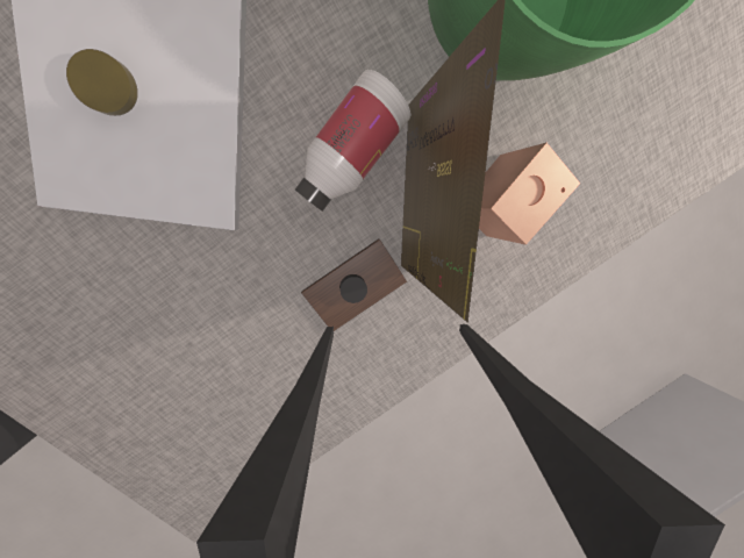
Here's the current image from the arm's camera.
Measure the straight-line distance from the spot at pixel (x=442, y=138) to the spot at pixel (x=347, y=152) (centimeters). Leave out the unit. 7
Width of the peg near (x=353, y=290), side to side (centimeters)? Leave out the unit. 3
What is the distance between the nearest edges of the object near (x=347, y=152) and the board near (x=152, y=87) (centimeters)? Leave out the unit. 5
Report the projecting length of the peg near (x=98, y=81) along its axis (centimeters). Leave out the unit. 1
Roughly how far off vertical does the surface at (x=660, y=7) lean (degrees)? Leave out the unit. 4
